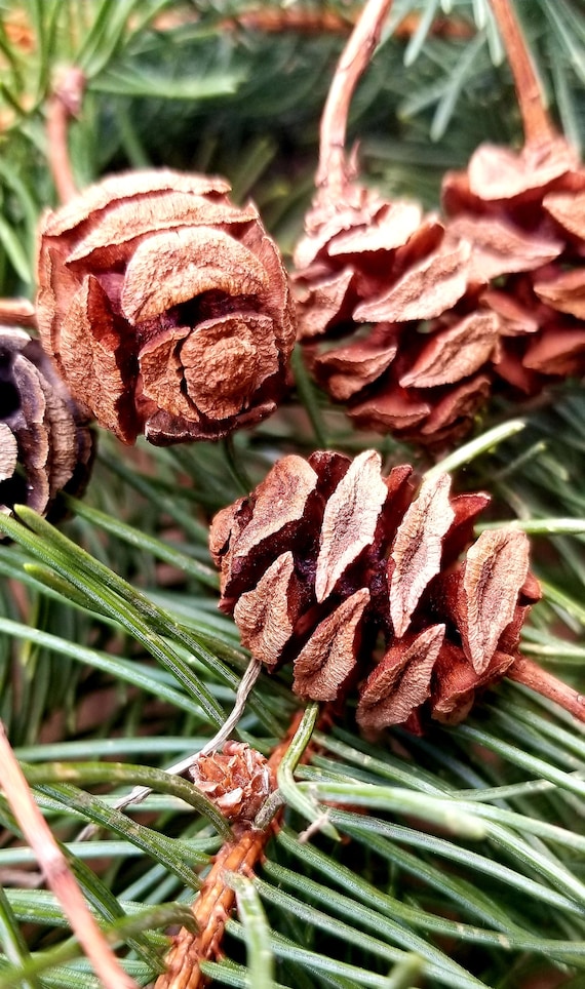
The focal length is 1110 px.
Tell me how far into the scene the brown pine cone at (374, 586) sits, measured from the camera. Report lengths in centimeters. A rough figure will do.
7

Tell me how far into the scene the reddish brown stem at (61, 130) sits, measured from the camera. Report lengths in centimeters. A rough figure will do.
9

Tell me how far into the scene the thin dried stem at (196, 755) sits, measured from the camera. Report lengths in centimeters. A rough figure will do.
7

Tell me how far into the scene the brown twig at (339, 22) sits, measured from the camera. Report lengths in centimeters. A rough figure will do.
12

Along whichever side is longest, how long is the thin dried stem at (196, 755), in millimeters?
16

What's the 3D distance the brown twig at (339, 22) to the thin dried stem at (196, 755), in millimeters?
82

